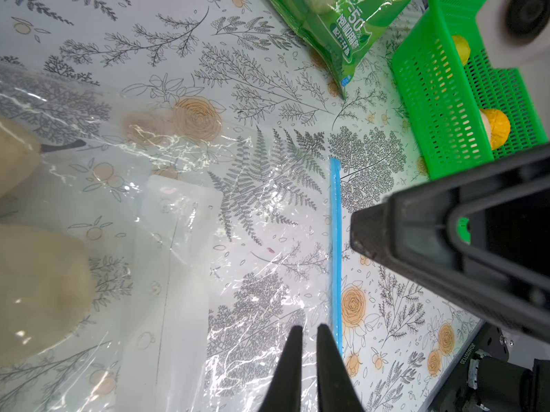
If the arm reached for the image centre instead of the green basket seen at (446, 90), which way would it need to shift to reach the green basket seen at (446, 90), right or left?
right
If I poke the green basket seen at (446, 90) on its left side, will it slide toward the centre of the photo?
no
